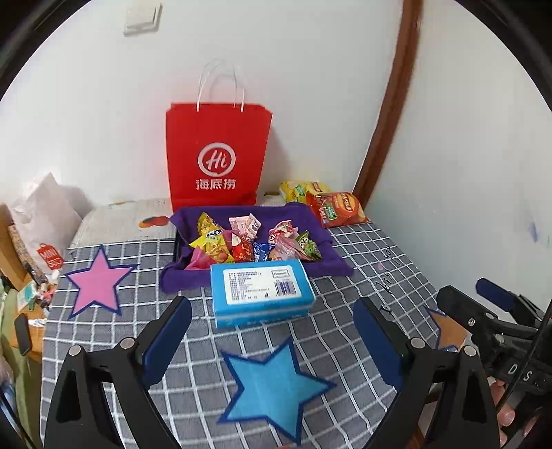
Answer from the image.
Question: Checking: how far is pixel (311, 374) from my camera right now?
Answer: 0.266m

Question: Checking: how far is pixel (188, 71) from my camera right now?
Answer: 0.356m

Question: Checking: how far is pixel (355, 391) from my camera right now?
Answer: 0.247m

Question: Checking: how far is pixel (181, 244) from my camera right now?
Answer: 0.412m

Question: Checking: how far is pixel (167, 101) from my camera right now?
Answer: 0.391m

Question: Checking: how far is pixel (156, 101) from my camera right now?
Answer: 0.378m

